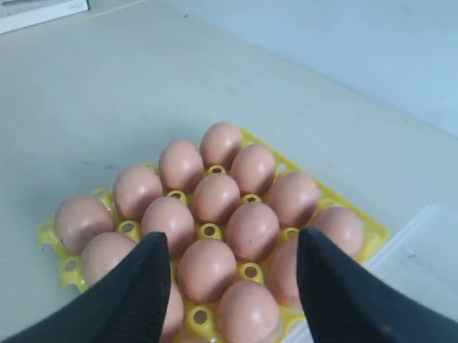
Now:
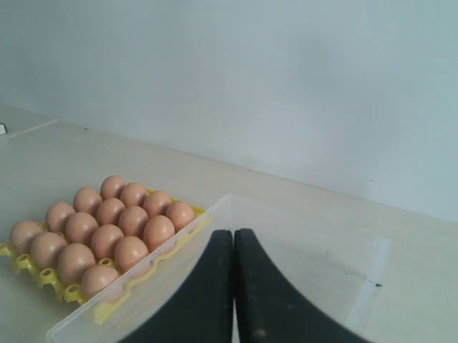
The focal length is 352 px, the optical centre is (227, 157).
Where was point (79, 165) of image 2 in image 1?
[172, 78]
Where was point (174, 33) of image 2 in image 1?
out of view
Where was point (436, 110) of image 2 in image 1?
out of view
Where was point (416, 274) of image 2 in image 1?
out of view
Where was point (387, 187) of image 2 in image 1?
out of view
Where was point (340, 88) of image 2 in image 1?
out of view
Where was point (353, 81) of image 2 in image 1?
out of view
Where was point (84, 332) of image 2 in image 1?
out of view
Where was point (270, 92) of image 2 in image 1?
out of view
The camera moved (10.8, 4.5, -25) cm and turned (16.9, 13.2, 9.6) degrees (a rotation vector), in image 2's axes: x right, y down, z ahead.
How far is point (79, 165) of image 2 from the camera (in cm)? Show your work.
Same point in image 1: (172, 78)
Lens distortion: small
Without the rotation = (172, 78) rotated by (-16.9, -13.2, -9.6) degrees = (81, 199)
Disparity in y = 199 − 165 = 34 px
Pixels from centre = 199 − 157 = 42 px
Depth = (focal length × move down − pixels from centre × move ahead) / disparity = (352 × 4.5 − 42 × (-25)) / 34 = (1584 − (-1050)) / 34 = 2634 / 34 = 77.5 cm
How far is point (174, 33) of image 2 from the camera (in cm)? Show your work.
Same point in image 1: out of view, so can't triangulate
Depth by eye ≈ 71.1 cm
